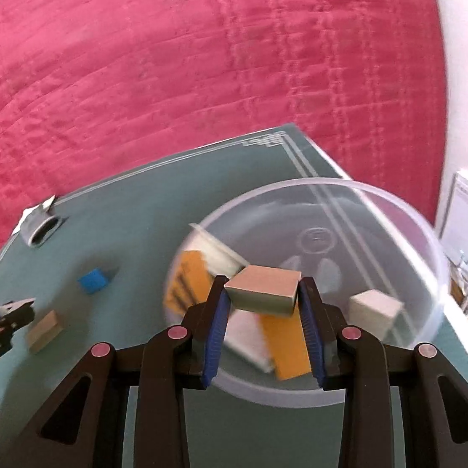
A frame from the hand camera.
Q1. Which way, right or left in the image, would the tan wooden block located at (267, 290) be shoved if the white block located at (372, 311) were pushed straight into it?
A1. Left

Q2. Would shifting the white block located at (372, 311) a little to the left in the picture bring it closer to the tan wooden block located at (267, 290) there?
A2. Yes

